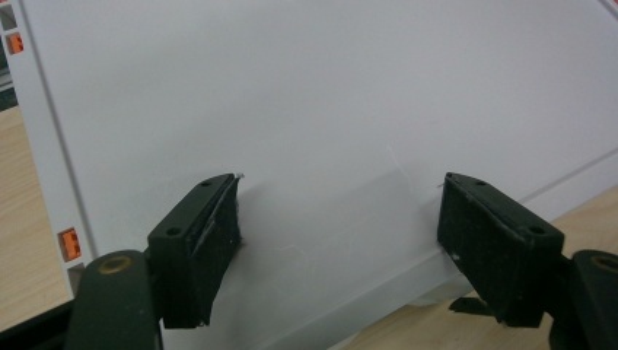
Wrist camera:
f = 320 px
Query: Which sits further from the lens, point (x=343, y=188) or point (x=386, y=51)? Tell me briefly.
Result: Between point (x=386, y=51) and point (x=343, y=188), the more distant from the lens is point (x=386, y=51).
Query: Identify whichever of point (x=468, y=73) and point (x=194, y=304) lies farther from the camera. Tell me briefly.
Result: When point (x=468, y=73) and point (x=194, y=304) are compared by camera distance, the farther is point (x=468, y=73).
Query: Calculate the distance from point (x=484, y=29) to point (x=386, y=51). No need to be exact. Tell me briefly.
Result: Taking depth into account, point (x=484, y=29) and point (x=386, y=51) are 6 centimeters apart.
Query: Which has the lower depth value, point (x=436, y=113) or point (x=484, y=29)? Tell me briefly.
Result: Weighing point (x=436, y=113) against point (x=484, y=29) for camera distance, the nearer is point (x=436, y=113).
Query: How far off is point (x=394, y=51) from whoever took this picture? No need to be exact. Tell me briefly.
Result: Relative to the camera, point (x=394, y=51) sits at a depth of 16 centimeters.
